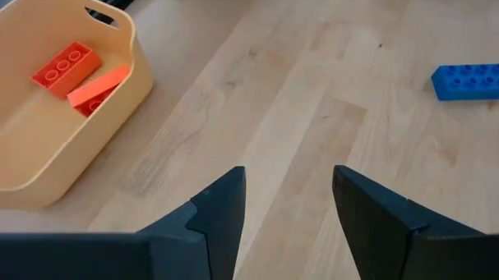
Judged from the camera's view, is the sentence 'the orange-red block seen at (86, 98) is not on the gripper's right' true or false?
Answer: True
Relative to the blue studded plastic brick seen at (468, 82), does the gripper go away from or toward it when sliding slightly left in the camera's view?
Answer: Away from
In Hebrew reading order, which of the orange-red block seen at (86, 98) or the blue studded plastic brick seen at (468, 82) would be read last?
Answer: The orange-red block
